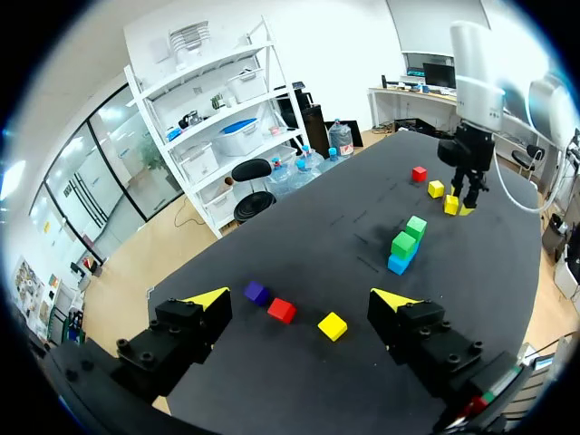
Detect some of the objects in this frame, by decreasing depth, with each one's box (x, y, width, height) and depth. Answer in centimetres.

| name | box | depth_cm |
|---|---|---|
| large plastic water bottle | [329, 119, 25, 39] | 195.6 |
| large plastic water bottle | [301, 146, 23, 23] | 145.4 |
| large plastic water bottle | [266, 158, 26, 42] | 142.1 |
| white storage shelf | [191, 130, 111, 62] | 139.2 |
| large plastic water bottle | [317, 148, 24, 25] | 135.1 |
| large plastic water bottle | [288, 160, 33, 30] | 132.0 |
| black stool | [231, 159, 45, 65] | 128.7 |
| white storage shelf | [166, 87, 121, 63] | 119.0 |
| red cube | [411, 167, 17, 15] | 42.4 |
| yellow cube | [428, 180, 16, 18] | 36.5 |
| yellow cube | [444, 195, 15, 20] | 32.5 |
| purple cube | [245, 281, 24, 25] | 30.4 |
| blue cube | [387, 243, 33, 33] | 28.0 |
| green cube | [405, 216, 22, 27] | 27.6 |
| red cube | [267, 298, 29, 26] | 27.3 |
| green cube | [391, 231, 25, 29] | 26.1 |
| yellow cube | [318, 312, 29, 30] | 23.4 |

